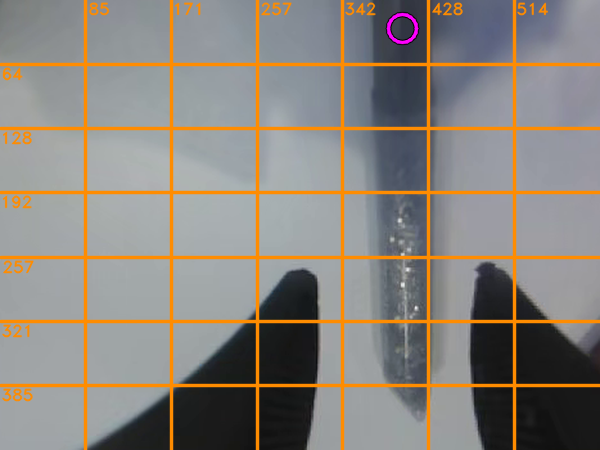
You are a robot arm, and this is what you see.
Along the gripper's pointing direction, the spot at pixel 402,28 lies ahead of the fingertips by 0.030 m.
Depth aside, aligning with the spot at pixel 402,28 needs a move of 0.001 m right and 0.049 m up.
